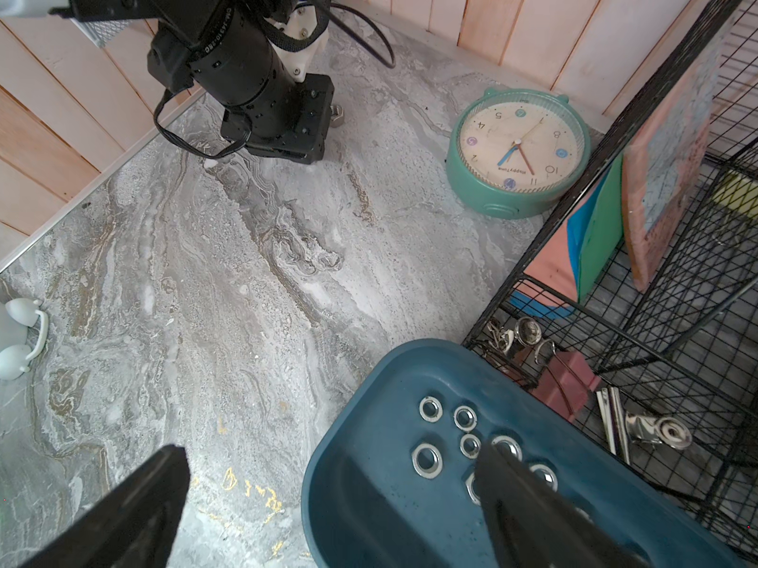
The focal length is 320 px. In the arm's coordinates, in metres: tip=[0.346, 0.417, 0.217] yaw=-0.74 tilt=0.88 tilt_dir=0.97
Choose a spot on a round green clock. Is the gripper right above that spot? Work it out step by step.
Round green clock: pixel (518, 155)
Going straight down, the gripper lands at: (373, 439)
Offset right in the picture ≈ 0.153 m
Offset up in the picture ≈ 0.239 m
Picture right, in the arm's axes = (cos(yaw), sin(yaw)) = (cos(-0.74), sin(-0.74)) = (0.738, -0.674)
Picture up, in the arm's axes = (-sin(yaw), cos(yaw)) = (0.674, 0.738)
Move = offset right × picture right + offset up × picture up = 0.153 × (0.738, -0.674) + 0.239 × (0.674, 0.738) = (0.274, 0.073) m
New position = tip + move = (0.346, 0.417) + (0.274, 0.073) = (0.620, 0.490) m
Distance to move = √(0.274² + 0.073²) = 0.284 m
Lined up (within 0.02 m)? 0.284 ≥ 0.02, so no
